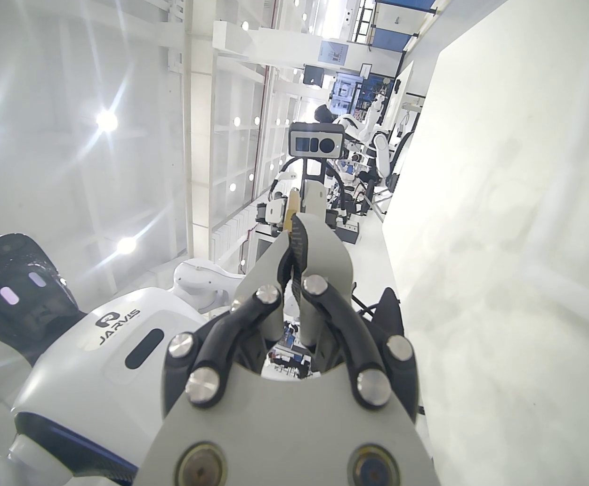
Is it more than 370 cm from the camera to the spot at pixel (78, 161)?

No

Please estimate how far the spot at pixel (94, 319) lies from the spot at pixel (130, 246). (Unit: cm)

About 378.3 cm

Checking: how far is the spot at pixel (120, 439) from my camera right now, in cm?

About 27.5 cm

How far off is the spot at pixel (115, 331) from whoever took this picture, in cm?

About 33.5 cm

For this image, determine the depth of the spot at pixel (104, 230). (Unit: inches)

About 118.1 in

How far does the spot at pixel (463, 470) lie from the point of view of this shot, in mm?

About 227 mm

